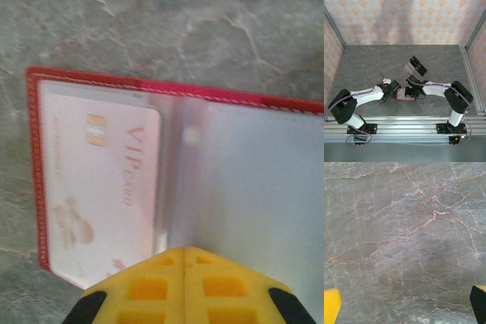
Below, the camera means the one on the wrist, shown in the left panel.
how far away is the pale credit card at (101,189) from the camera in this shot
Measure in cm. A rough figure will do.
12cm
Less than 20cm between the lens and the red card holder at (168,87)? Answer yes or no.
yes
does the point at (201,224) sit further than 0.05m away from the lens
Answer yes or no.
yes
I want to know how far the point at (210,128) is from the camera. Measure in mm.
84mm
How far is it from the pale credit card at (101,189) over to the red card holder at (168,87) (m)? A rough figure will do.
0.05m
